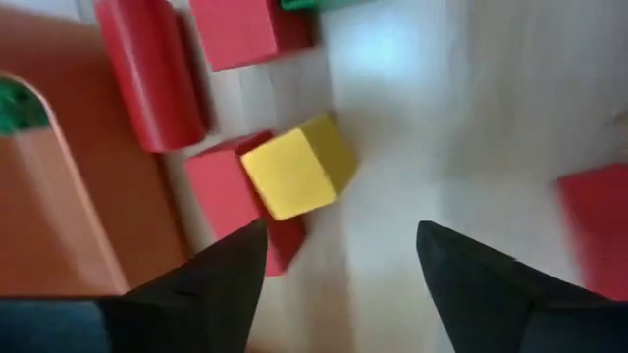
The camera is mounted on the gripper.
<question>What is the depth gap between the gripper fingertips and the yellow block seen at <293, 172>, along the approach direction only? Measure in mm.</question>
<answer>15 mm</answer>
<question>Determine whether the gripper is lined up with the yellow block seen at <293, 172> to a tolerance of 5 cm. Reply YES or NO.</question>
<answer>YES</answer>
